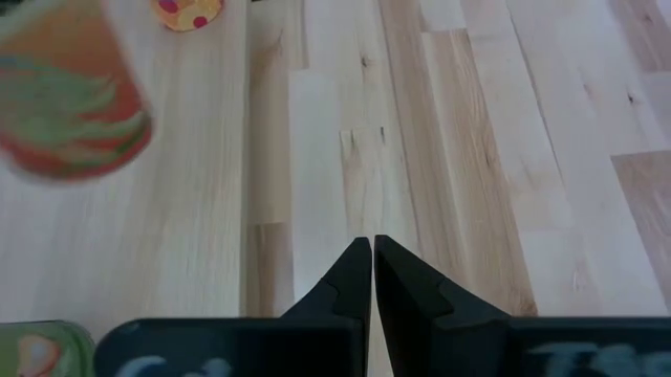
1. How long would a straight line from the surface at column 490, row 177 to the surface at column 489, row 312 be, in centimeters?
23.6cm
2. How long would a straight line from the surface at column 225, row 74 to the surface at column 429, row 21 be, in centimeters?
20.3cm
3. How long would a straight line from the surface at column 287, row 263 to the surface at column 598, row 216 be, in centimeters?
24.1cm
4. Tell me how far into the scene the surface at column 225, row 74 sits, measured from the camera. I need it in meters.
0.272m
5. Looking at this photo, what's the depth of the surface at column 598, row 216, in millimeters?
257mm
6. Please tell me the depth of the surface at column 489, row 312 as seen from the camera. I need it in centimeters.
6.0cm
